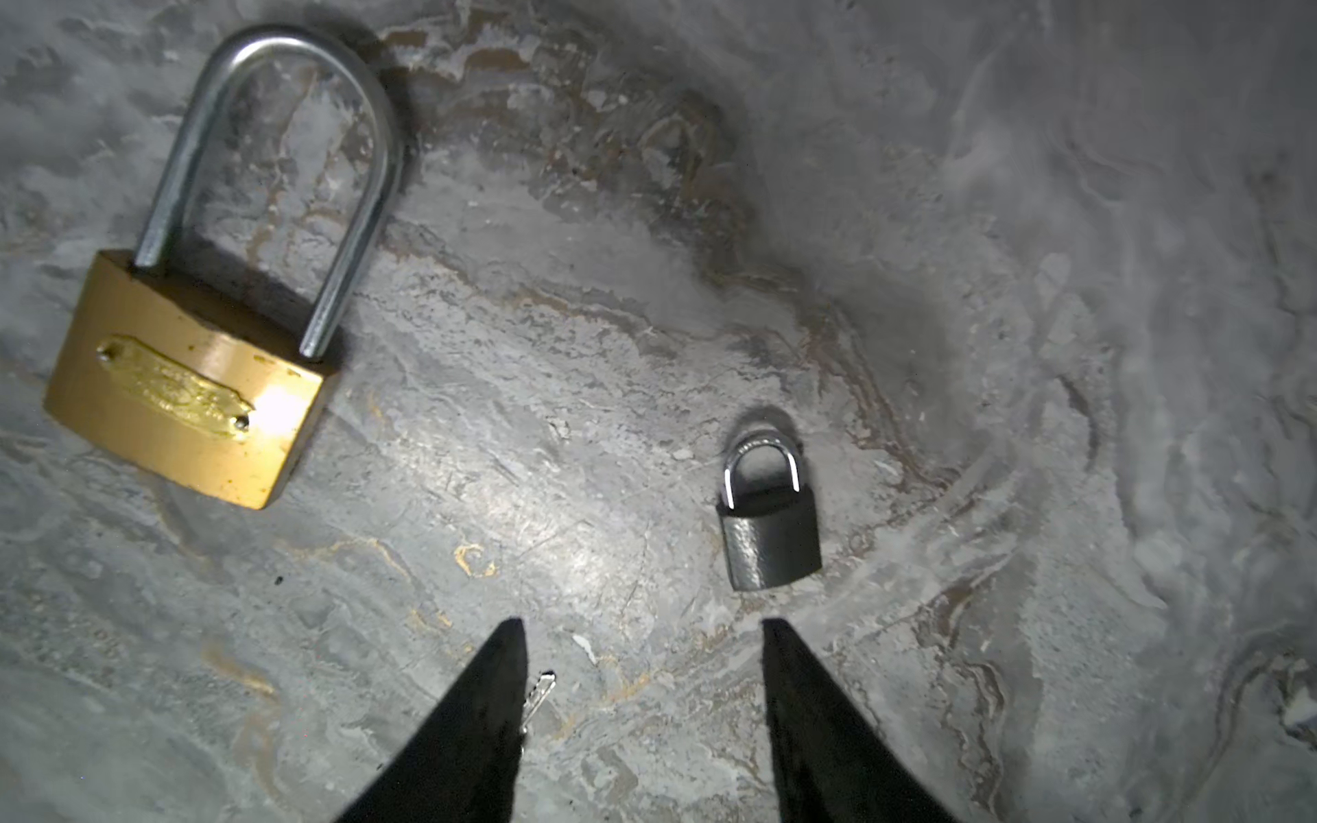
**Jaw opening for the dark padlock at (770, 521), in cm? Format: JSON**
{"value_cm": 3.1}

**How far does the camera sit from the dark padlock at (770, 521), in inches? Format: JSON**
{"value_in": 5.8}

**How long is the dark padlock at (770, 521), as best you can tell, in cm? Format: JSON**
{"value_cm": 5.1}

